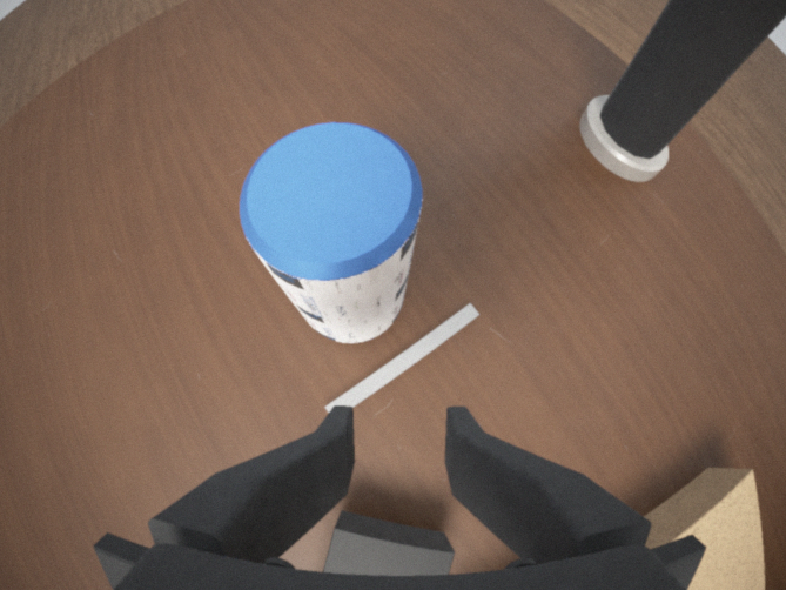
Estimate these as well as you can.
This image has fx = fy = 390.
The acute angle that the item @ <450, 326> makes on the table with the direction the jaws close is 37 degrees.
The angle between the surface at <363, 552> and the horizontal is 0 degrees.
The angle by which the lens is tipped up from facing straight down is 17 degrees.
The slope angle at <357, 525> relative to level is 90 degrees.
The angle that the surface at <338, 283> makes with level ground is 89 degrees.
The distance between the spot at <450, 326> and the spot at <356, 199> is 0.130 m.
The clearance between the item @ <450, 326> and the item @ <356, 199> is 0.017 m.
